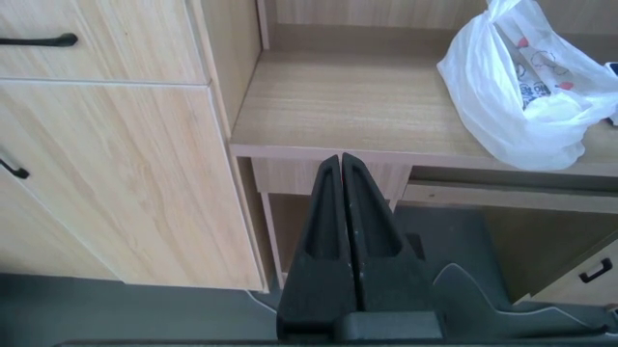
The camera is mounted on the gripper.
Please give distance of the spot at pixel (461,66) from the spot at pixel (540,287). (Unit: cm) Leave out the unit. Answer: 73.6
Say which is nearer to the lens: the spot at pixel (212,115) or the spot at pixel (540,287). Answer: spot at pixel (212,115)
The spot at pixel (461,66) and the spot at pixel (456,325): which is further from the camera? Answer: spot at pixel (456,325)
